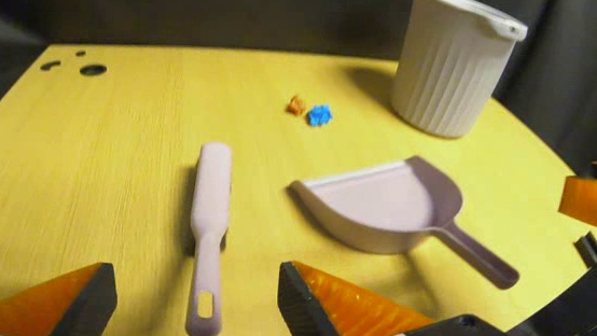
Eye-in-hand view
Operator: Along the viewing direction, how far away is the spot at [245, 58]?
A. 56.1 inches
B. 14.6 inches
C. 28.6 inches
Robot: C.
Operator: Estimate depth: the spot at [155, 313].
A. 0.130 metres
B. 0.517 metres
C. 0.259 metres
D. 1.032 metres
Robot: C.
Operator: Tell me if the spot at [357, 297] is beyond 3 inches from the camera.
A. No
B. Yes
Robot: B.
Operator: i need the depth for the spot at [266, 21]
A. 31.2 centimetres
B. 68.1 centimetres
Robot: B.
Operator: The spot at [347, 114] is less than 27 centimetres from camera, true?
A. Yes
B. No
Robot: B.
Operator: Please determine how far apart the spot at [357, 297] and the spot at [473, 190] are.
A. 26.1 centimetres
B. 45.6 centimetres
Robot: B.
